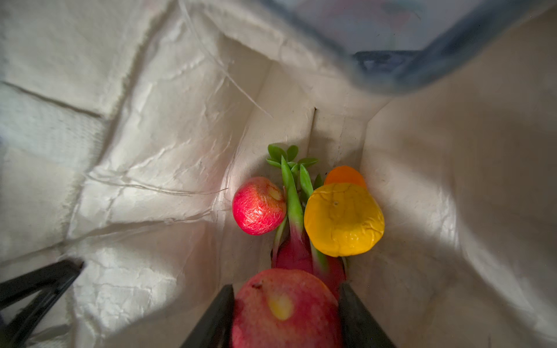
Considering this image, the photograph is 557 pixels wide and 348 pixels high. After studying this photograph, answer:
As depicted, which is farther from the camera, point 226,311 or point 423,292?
point 423,292

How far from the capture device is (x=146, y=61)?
0.070 meters

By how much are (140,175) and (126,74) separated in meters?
0.065

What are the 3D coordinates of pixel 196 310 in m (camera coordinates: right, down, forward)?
(-0.083, 0.116, 0.187)

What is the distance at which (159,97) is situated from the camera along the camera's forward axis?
8.4cm

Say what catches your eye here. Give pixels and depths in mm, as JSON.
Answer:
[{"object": "red apple", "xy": [283, 313], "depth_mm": 76}, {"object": "yellow fruit", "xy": [343, 219], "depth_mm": 136}]

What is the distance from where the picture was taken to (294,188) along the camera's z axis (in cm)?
21.1

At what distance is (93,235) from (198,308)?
4.27 inches

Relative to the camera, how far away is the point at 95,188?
0.112 meters

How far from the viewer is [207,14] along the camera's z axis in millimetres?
67

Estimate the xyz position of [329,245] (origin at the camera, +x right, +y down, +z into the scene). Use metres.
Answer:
(0.032, 0.042, 0.136)

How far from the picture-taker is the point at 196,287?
0.191 m

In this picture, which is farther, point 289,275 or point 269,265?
point 269,265

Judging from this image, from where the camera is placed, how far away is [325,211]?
0.466ft

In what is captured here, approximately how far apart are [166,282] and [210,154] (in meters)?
0.114

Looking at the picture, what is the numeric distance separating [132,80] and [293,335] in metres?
0.108

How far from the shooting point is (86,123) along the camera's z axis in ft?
0.264

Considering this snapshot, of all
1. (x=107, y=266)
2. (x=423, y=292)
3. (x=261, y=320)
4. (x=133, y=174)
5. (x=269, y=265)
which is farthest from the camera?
(x=269, y=265)
